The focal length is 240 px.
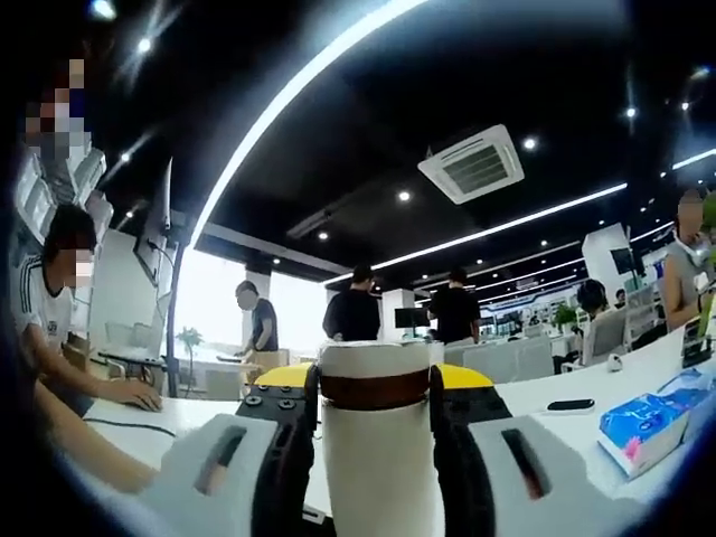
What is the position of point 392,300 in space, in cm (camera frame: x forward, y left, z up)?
(612.7, -58.5, -102.4)

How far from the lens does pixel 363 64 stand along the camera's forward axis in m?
1.44

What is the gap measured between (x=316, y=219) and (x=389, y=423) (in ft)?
11.85

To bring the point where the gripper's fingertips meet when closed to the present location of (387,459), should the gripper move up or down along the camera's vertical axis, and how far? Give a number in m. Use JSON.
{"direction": "down", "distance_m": 0.038}

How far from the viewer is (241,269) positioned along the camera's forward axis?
4.39 metres

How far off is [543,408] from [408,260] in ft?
15.47

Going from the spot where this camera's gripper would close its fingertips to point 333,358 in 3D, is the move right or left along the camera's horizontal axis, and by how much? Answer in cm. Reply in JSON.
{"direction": "left", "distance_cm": 2.8}

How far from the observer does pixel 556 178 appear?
8.096 ft

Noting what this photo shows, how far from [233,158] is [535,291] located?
714.3 cm

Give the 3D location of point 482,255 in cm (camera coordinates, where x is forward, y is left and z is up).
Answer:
(494.5, -256.4, 12.9)

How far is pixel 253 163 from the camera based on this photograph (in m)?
2.38

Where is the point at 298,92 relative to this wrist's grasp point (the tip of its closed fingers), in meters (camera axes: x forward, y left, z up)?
(1.193, 0.526, 1.269)

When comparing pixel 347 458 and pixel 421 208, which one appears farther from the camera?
pixel 421 208

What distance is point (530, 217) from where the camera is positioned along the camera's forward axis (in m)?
3.15

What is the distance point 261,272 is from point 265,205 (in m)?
2.09

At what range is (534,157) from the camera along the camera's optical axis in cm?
221.3

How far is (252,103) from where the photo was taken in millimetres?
1632

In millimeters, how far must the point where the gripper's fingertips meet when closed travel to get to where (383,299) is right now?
6201

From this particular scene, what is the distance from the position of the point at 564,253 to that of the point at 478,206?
383.8 cm

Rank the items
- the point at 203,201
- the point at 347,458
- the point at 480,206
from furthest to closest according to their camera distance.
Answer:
the point at 480,206
the point at 203,201
the point at 347,458

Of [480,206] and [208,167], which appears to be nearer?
[208,167]

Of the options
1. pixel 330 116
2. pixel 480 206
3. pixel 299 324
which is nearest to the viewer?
pixel 330 116

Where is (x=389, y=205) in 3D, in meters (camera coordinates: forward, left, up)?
(3.313, -0.287, 0.803)

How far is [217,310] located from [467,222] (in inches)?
185.85

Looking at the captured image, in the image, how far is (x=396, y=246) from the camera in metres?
4.49

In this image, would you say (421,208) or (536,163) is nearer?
(536,163)

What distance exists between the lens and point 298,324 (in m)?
4.86
